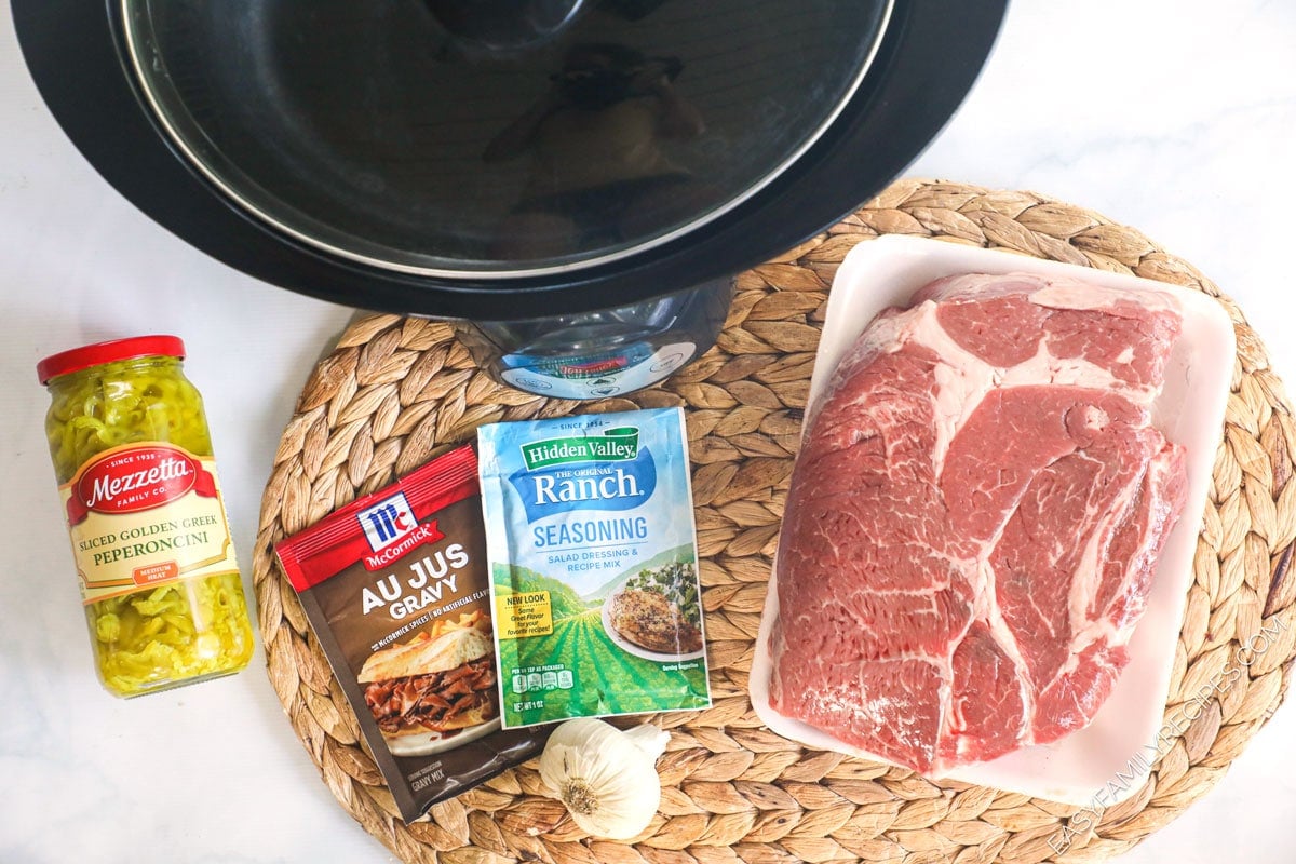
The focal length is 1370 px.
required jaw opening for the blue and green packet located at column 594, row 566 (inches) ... 3.8
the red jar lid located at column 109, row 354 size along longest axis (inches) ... 2.6
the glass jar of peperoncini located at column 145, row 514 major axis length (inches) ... 6.2
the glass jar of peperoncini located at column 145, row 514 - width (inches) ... 2.7
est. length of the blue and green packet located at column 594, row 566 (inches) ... 5.7
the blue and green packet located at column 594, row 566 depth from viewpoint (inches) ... 26.0
